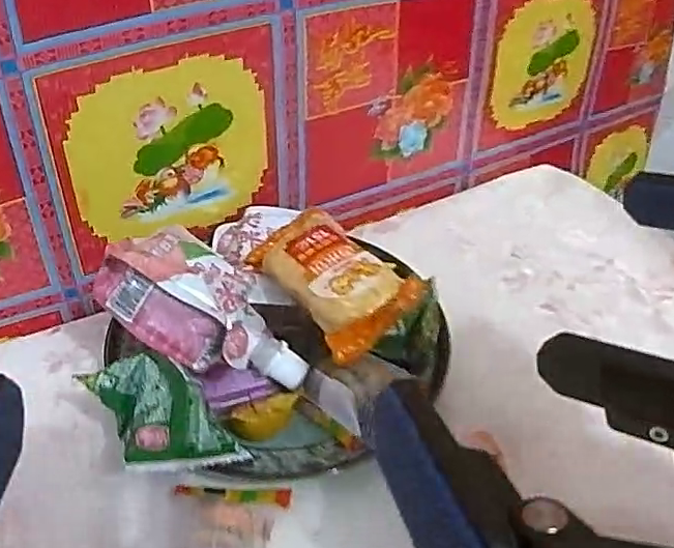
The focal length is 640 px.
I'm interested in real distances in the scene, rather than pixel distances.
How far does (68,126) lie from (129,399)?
0.464 ft

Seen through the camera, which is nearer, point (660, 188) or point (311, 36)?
point (660, 188)

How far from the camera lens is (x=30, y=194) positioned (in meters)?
0.299

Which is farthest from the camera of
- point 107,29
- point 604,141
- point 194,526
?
point 604,141

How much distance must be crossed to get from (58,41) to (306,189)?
184mm

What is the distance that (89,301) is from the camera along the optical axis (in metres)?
0.361

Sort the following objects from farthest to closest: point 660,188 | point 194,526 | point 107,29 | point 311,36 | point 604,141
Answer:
1. point 604,141
2. point 311,36
3. point 107,29
4. point 194,526
5. point 660,188

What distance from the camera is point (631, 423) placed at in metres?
0.135

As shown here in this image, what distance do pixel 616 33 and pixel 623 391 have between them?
44.2 cm

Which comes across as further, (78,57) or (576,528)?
(78,57)

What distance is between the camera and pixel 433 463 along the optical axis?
3.80 inches

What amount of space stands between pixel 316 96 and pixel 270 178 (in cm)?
5.7

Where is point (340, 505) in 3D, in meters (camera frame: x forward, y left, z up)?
(0.267, -0.005, -0.101)

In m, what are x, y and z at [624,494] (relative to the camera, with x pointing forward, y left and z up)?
(0.271, -0.143, -0.105)

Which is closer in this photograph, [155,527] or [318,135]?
[155,527]

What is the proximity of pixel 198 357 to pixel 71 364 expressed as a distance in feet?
0.327

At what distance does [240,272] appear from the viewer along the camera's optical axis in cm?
32.2

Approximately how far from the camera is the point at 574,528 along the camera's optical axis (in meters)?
0.080

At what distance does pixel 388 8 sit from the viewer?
1.143 feet

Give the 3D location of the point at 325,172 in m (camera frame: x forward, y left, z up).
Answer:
(0.398, 0.007, 0.064)

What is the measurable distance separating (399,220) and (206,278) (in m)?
0.192

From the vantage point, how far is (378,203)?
1.444ft

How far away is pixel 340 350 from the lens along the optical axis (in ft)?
0.876
